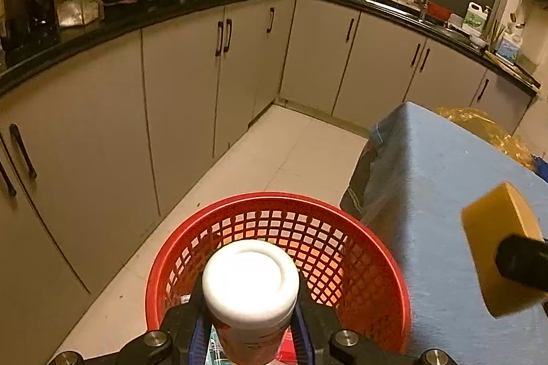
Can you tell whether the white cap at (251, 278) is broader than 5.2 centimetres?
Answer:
no
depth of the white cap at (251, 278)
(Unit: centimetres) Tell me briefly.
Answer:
Approximately 8.9 centimetres.
